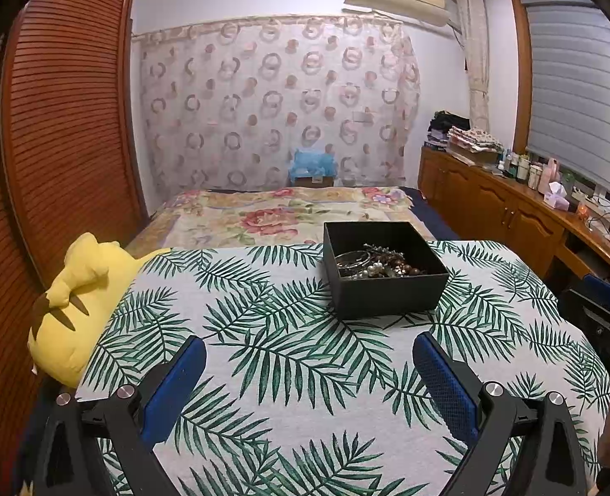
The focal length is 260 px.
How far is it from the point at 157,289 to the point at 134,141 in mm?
2173

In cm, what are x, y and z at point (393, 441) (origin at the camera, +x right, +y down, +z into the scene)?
(7.2, 15.6, 15.7)

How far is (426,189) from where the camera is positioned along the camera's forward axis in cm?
207.2

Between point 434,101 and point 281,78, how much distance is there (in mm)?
1336

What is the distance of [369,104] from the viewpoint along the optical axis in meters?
1.834

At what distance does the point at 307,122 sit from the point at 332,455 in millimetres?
2125

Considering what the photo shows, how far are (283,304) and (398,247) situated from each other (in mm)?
193

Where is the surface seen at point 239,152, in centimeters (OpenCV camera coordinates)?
(-53.3, -79.0, 196.6)

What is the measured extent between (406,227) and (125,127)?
130.1cm

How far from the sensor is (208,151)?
1924 millimetres

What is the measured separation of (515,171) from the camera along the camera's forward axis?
1.296m

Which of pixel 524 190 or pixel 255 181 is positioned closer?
pixel 524 190

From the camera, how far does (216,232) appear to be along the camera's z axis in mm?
1079

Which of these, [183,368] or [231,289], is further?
[231,289]

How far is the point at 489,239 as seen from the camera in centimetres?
131.9

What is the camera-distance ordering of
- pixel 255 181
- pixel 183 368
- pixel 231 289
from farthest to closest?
pixel 255 181 > pixel 231 289 > pixel 183 368

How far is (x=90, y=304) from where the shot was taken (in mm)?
425

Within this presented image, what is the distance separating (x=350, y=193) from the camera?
4.745 feet

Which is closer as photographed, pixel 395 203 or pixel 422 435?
pixel 422 435

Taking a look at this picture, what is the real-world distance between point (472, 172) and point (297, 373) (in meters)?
1.798

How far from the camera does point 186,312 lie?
284 mm

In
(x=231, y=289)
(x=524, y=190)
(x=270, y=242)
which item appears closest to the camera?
(x=231, y=289)

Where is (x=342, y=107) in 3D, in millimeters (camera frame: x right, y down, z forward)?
(294, -1151, 1862)
